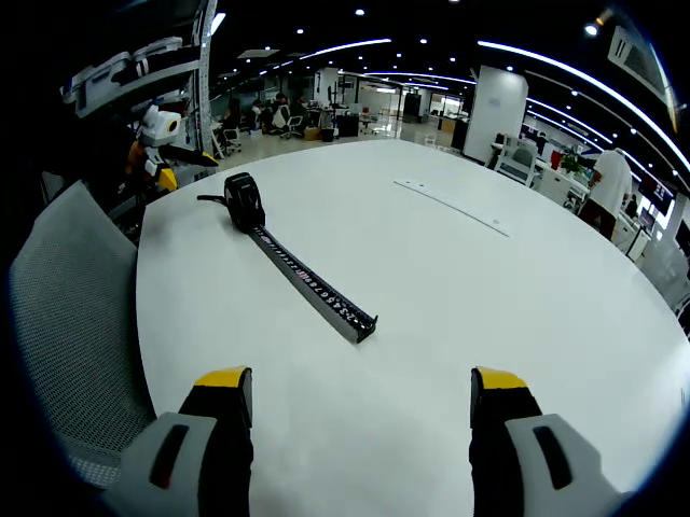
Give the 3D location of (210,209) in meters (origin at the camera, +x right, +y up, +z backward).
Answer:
(-0.304, 0.120, -0.419)

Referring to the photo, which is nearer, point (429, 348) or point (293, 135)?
point (429, 348)

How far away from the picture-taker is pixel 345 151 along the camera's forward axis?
803 mm

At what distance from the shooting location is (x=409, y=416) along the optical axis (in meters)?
0.161

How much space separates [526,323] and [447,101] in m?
6.975

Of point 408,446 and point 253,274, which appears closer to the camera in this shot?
point 408,446

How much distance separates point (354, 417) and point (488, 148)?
5.433 m

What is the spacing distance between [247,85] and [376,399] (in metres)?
7.290

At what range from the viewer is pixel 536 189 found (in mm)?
2132

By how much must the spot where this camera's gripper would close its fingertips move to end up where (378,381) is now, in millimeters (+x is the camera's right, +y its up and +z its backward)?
(21, -44, -62)

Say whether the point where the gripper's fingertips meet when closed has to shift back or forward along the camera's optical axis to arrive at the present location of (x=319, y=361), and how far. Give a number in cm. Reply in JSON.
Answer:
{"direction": "forward", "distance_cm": 7.4}

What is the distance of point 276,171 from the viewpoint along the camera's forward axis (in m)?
0.594

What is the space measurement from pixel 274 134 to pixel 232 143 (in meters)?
1.532

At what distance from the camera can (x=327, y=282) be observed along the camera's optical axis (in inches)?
10.13

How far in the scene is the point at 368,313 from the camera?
0.245 metres

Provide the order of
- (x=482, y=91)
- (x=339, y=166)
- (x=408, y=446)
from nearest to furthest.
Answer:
(x=408, y=446) < (x=339, y=166) < (x=482, y=91)

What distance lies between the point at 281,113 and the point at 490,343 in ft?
19.006

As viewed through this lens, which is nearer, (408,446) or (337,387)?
(408,446)

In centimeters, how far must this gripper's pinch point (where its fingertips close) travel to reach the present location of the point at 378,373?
8.1

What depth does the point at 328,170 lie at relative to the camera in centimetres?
60.7

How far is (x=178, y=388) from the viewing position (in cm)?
15.3

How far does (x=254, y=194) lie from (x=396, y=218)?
0.250 metres

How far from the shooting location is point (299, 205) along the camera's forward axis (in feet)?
1.411

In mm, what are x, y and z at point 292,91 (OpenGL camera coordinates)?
(-1706, 5046, -5074)

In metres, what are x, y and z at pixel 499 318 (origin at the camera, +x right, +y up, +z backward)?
(0.189, -0.068, -0.244)

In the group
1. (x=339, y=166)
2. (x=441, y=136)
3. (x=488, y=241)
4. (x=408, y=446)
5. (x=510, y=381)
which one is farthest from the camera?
(x=441, y=136)

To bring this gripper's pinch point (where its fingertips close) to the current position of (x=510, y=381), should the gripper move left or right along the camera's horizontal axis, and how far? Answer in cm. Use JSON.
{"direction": "right", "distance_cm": 6.9}
